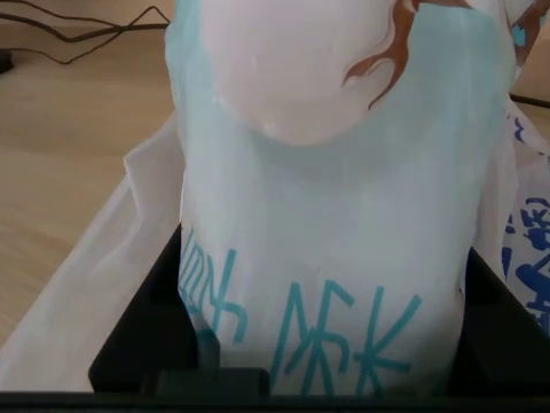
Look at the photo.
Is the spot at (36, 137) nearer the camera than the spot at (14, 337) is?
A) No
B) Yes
A)
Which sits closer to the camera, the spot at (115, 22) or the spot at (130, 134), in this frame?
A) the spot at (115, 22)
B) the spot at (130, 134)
B)
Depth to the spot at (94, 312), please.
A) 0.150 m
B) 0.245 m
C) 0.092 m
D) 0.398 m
B)
